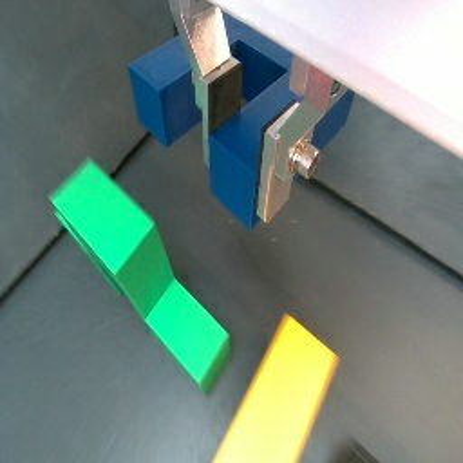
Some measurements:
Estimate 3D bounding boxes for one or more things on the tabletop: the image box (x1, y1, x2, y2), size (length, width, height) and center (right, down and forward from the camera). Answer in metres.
- green block: [51, 159, 174, 318], [0.064, 0.033, 0.100], [-0.074, 0.019, 0.202] m
- green block: [145, 280, 230, 392], [0.052, 0.030, 0.045], [-0.028, 0.062, 0.207] m

